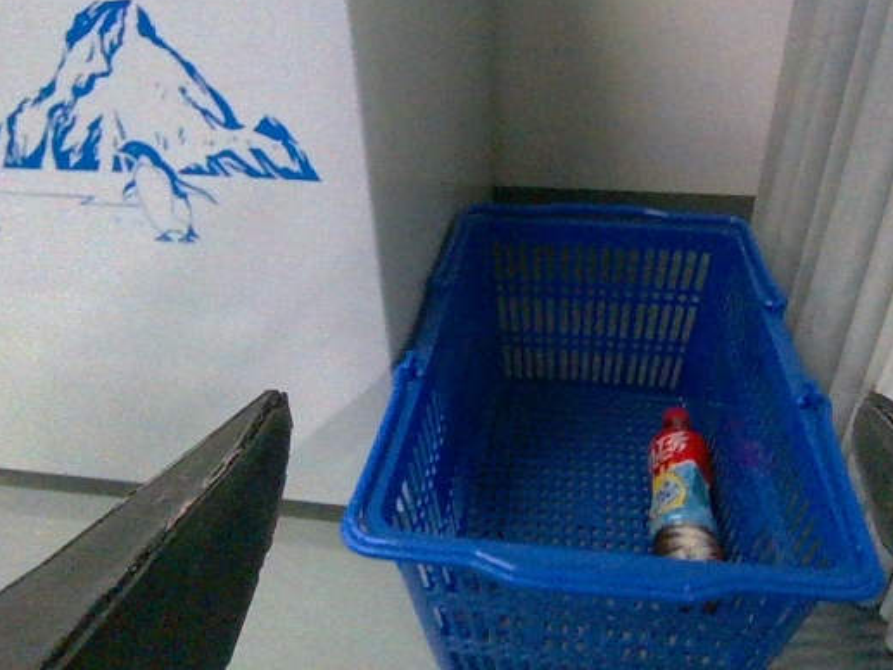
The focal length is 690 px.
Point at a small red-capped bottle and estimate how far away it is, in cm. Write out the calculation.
Position in the image: (679, 486)
Edges: (652, 488), (712, 481)
Apparent size = sqrt((712 - 652)^2 + (488 - 481)^2) = 60 px
True size: about 6.3 cm
Distance from the camera = focal length * true size / apparent size = 690 * 6.3 / 60 = 72.5 cm
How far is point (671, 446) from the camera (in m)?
0.743
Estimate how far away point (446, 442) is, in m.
0.648
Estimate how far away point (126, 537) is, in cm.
7.0
